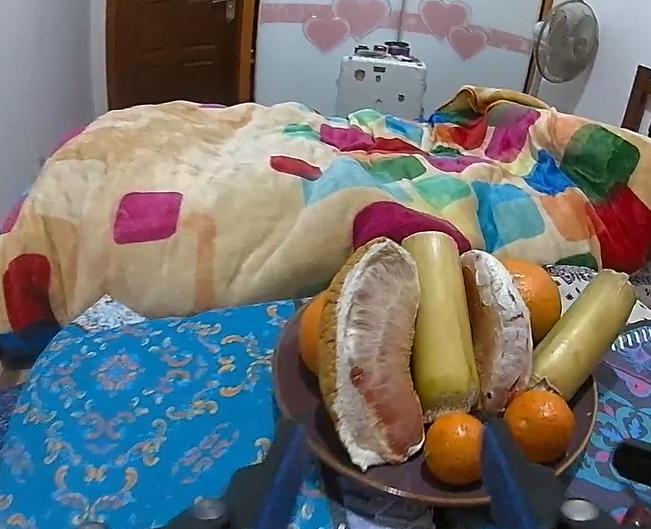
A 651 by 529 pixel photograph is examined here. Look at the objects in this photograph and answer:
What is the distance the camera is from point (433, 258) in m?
0.231

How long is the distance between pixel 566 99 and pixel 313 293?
192.8cm

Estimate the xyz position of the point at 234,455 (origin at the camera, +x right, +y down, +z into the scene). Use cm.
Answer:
(-5.1, 9.7, 20.0)

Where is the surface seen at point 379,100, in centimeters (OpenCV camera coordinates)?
(20.0, -68.6, 164.3)

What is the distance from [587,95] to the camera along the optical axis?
161.0 centimetres

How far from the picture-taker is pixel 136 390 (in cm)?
23.9

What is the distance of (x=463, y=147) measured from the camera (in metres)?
1.017

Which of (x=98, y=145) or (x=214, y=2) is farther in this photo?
(x=214, y=2)

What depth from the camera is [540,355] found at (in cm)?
20.4

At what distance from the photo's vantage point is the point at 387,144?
92.8 centimetres

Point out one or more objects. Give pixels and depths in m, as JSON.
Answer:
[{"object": "brown plate", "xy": [395, 484], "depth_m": 0.164}, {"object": "heaped colourful blanket", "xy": [326, 191], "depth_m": 0.516}]

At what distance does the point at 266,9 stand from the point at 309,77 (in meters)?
0.414

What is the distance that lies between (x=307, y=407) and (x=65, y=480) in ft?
0.487

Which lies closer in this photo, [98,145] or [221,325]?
[221,325]

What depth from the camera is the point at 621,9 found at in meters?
1.276

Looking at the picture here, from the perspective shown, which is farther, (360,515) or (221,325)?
(221,325)

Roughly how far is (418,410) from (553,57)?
5.976 feet

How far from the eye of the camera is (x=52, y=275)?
49.9 centimetres
